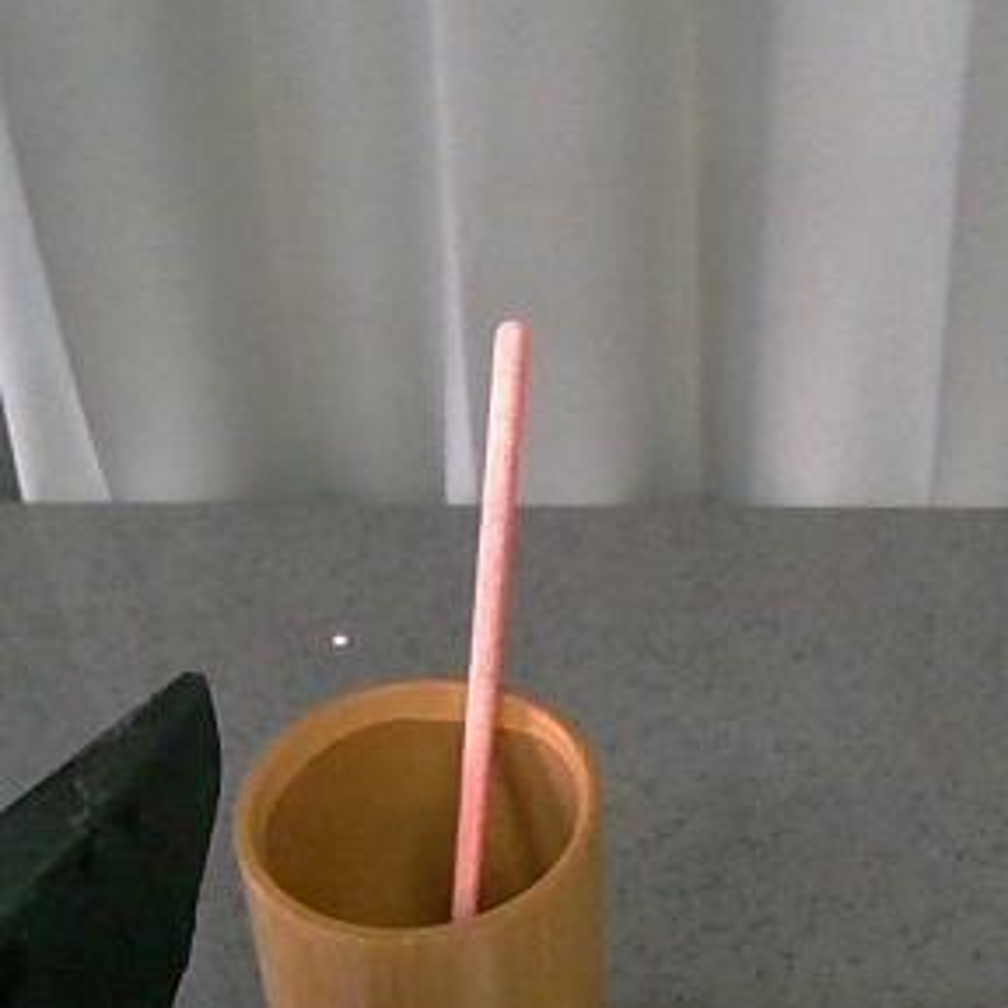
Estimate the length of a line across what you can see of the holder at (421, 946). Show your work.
Actual size ≈ 7.4 cm
Opposite edges: (262, 955), (601, 950)
Size in the image = √((601 − 262)² + (955 − 950)²) = 339 px
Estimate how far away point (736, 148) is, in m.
0.577
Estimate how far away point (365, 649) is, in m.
0.553
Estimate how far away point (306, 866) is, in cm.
32.4
